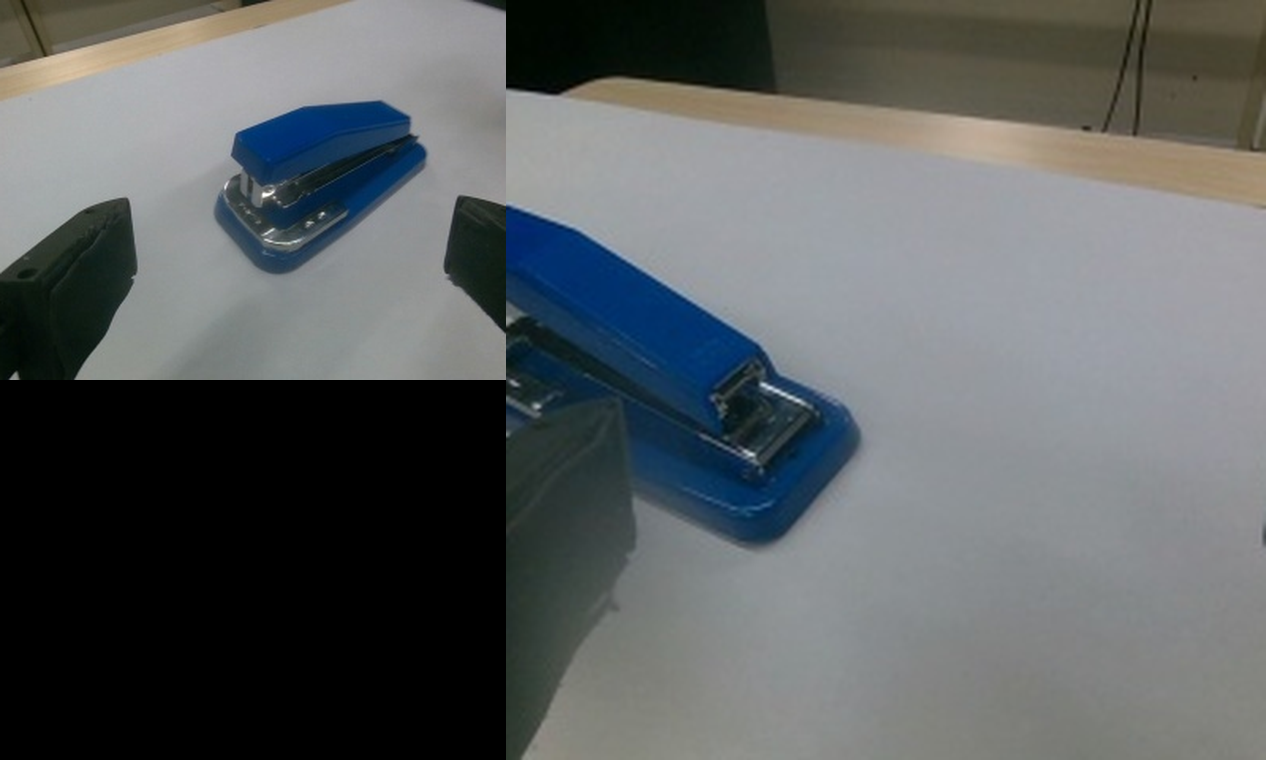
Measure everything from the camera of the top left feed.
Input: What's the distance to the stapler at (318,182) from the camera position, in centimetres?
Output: Its depth is about 17.0 cm.
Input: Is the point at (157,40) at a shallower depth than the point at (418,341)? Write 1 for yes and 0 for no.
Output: 0
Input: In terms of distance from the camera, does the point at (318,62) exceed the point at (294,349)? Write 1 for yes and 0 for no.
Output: 1
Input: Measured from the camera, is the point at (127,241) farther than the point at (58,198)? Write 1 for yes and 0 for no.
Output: 0
